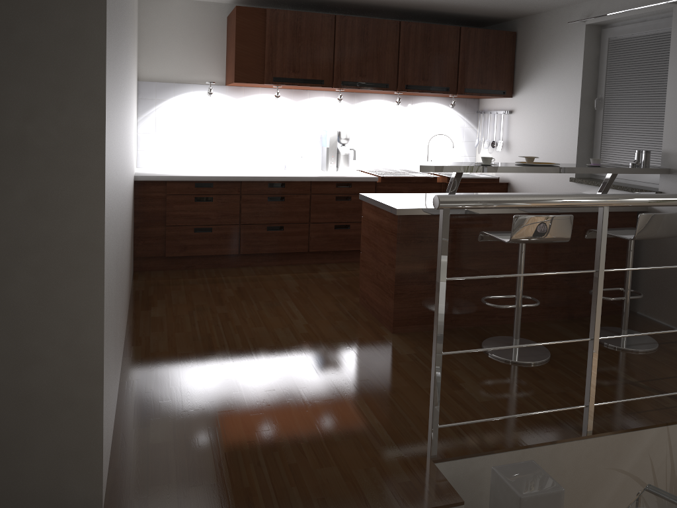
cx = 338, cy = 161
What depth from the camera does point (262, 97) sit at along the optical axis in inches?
219

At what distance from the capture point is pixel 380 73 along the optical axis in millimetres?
5232

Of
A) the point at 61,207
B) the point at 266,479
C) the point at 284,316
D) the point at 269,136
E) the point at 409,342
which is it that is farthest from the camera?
the point at 269,136

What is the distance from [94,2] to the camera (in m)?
1.77

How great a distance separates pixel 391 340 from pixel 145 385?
4.72 ft

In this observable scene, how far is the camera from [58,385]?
1.83 meters

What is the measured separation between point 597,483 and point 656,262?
1984mm

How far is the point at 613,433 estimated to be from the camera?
8.36ft

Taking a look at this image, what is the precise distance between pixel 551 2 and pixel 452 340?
2.95m

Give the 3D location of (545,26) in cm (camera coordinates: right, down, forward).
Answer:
(187, -122, 522)

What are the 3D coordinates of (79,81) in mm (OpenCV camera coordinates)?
(-797, -244, 1778)

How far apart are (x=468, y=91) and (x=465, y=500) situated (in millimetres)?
3857

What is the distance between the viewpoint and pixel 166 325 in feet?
11.8

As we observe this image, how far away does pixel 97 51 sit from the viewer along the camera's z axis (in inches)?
70.4

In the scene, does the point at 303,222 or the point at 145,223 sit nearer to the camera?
the point at 145,223

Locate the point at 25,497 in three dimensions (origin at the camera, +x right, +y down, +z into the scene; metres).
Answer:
(-0.99, 1.06, 1.83)

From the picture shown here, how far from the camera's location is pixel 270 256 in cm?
510

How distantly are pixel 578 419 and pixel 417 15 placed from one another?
3992 mm

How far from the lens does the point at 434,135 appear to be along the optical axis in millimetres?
5844

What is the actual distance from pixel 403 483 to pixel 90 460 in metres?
1.09

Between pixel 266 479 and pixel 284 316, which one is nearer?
pixel 266 479

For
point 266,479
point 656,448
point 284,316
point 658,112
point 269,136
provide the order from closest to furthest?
point 266,479, point 656,448, point 284,316, point 658,112, point 269,136

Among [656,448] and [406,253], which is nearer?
[656,448]
